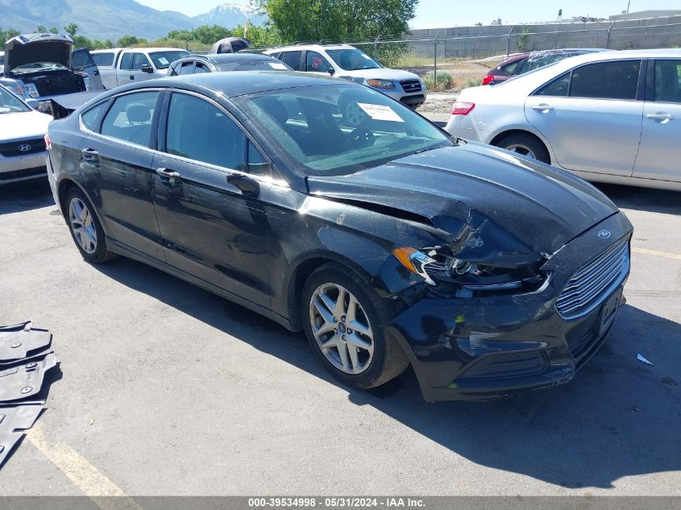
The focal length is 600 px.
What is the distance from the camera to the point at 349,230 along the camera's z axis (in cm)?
327

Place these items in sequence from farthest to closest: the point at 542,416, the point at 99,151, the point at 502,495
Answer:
1. the point at 99,151
2. the point at 542,416
3. the point at 502,495

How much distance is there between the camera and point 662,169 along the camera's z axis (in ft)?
21.1

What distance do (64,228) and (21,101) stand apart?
3.85 meters

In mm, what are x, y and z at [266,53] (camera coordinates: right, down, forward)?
(-1856, -5044, 15055)

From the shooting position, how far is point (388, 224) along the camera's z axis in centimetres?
318

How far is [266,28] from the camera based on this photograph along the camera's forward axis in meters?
29.8

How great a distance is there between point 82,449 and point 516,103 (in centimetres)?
595

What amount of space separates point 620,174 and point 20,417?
6.20 meters

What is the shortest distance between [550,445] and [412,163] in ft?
6.17

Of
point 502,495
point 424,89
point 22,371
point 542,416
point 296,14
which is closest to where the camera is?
point 502,495

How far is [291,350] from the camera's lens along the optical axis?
4059mm

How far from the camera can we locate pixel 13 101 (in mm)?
9625

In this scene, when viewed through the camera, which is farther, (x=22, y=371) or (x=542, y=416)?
(x=22, y=371)

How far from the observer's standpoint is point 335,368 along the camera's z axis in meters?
3.57

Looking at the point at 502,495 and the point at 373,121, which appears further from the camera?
the point at 373,121

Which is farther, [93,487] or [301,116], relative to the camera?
[301,116]

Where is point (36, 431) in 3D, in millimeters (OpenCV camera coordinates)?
(-1689, 981, 3342)

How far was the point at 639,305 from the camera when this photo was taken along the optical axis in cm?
445

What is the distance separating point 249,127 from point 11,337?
228 centimetres

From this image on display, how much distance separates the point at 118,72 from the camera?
1870 centimetres

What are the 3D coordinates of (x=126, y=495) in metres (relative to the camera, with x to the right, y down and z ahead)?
(-1.01, 1.13, 2.84)

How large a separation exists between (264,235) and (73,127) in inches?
114
